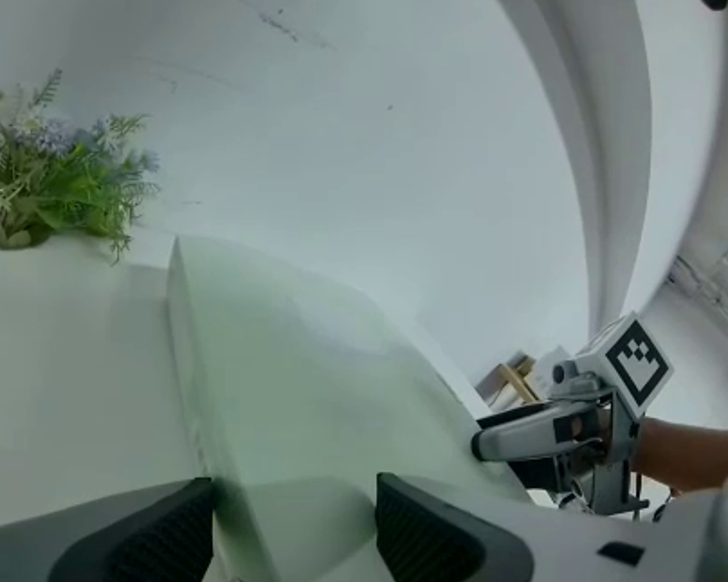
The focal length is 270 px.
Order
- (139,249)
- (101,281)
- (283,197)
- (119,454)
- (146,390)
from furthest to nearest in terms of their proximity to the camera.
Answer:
(283,197)
(139,249)
(101,281)
(146,390)
(119,454)

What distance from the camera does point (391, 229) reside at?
1.594ft

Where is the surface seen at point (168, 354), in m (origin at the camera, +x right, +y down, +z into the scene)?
(-0.145, 0.044, 0.165)

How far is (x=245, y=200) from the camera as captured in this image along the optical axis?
328mm

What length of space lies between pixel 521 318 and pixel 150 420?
1.188 m

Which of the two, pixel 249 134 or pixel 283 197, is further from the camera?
pixel 283 197

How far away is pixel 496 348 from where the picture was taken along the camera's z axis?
1.110 metres

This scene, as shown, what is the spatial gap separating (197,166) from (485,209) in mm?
539

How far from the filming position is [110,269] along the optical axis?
0.601ft

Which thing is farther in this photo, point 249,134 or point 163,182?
point 249,134

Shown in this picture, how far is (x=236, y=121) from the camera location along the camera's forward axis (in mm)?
273

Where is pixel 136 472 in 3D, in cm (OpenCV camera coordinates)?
(-11.6, 9.3, 8.9)

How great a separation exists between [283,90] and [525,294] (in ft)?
3.101

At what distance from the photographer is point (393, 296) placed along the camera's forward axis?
59.2 centimetres

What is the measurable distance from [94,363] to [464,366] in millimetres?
1126

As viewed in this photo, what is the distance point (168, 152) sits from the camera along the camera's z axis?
24.6cm

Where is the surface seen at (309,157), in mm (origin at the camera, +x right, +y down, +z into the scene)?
(-65, -177, 344)

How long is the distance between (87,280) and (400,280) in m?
0.514

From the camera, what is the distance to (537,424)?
0.171 m

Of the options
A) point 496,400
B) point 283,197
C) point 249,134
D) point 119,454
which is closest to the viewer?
point 119,454

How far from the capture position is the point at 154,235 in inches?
10.73

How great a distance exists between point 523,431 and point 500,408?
164.7 cm

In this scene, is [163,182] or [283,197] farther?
[283,197]
